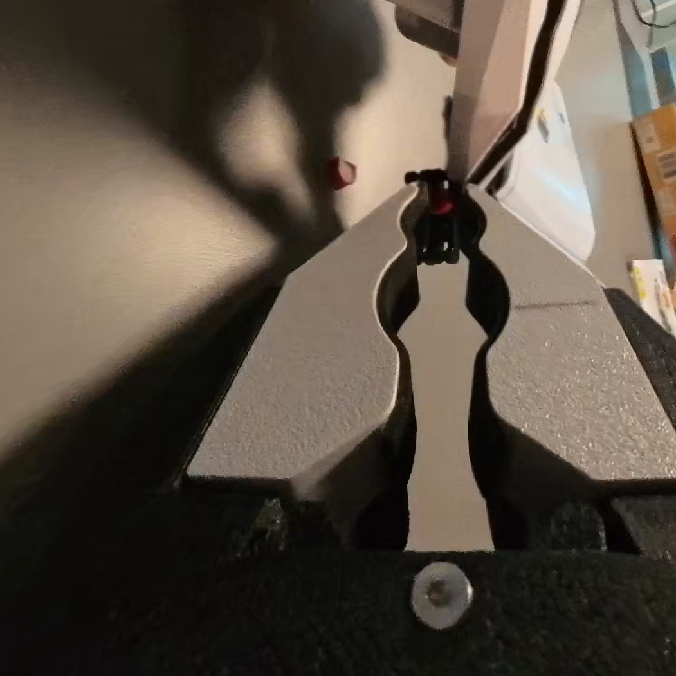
what is distance of point <583, 528> to the camera
Answer:
6 cm.
What's the z-distance of point <357, 188> from the camera?
Answer:
16 cm.
What's the range from the camera to point <184, 526>?
Answer:
7 cm.
Between point <464, 155> and point <454, 389>, how much farther out is the latter?
Answer:
5 cm.
Point <364, 185> to point <464, 155>, how far?
Answer:
4 cm.
